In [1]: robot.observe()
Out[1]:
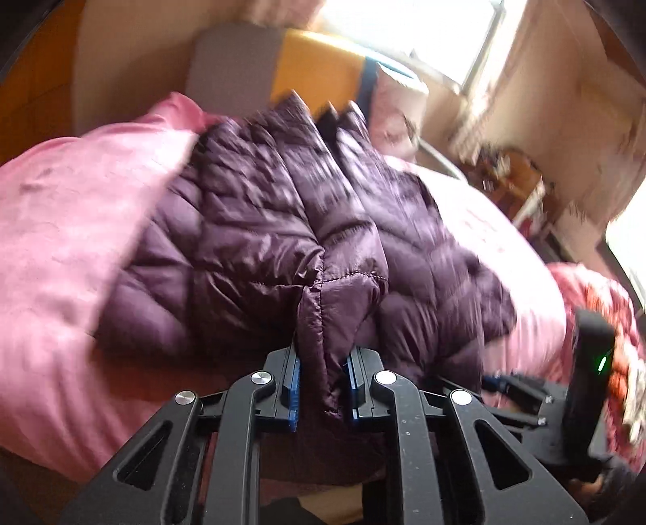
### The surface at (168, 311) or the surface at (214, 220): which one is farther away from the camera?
the surface at (214, 220)

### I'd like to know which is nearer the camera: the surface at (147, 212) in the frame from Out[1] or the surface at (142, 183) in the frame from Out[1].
the surface at (147, 212) in the frame from Out[1]

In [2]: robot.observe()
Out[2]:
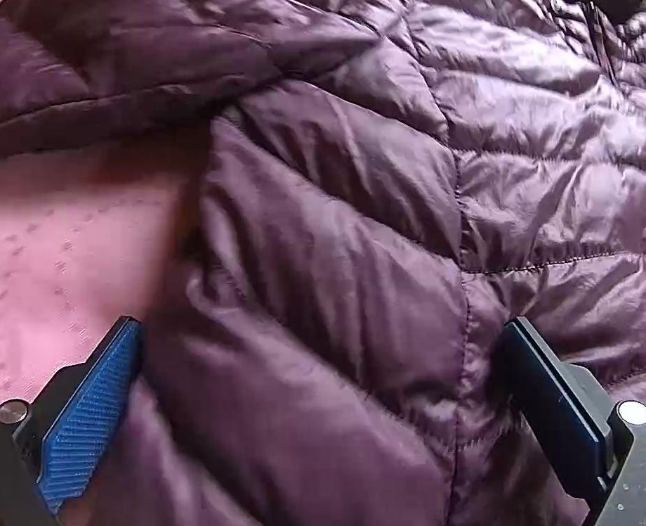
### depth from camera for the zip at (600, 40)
roughly 237 millimetres

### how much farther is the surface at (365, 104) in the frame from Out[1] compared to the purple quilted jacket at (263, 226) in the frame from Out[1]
roughly 781 millimetres

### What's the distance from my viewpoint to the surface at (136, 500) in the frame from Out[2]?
roughly 77 millimetres

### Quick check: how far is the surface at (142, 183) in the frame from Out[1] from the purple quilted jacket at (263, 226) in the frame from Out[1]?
roughly 183 millimetres

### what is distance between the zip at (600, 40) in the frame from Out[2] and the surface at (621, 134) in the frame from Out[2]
roughly 129 millimetres

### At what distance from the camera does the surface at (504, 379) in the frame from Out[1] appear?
roughly 163 millimetres

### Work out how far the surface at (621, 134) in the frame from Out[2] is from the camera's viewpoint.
roughly 169 millimetres

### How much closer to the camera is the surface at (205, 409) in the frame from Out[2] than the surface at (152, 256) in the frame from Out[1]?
64 millimetres

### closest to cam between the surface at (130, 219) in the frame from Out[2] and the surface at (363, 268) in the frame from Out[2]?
the surface at (363, 268) in the frame from Out[2]

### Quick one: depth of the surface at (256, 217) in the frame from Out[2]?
roughly 104 millimetres

